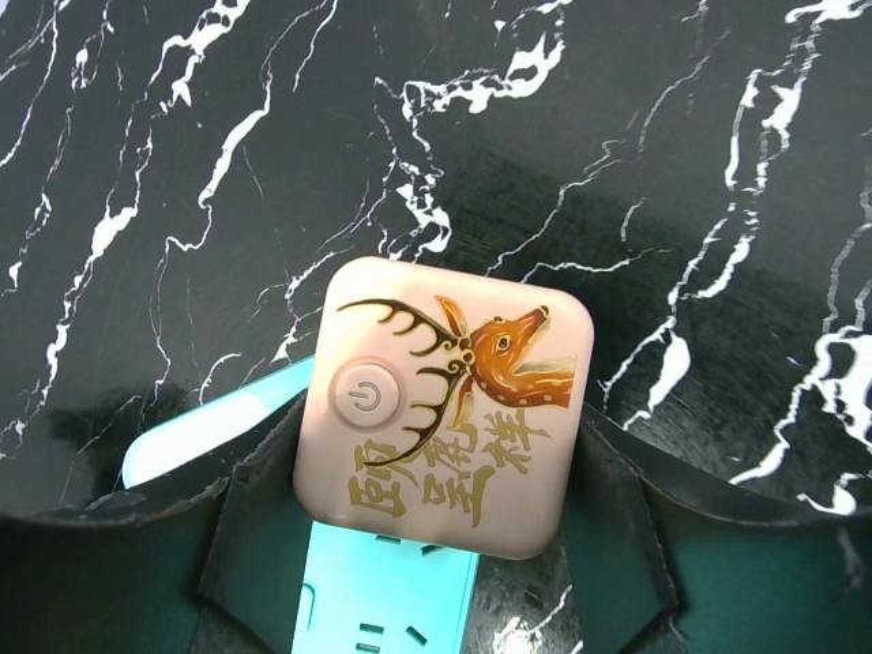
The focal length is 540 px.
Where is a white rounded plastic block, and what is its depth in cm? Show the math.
Location: (465, 470)
Edges: (418, 540), (468, 273)
Apparent span = √((468 − 418)² + (540 − 273)²) = 272 px
Real span ≈ 5.5 cm
Depth = focal length × real span / apparent span = 540 × 5.5 / 272 = 10.9 cm
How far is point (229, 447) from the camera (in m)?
0.10
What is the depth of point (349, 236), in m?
0.21
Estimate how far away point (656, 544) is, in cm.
7.2
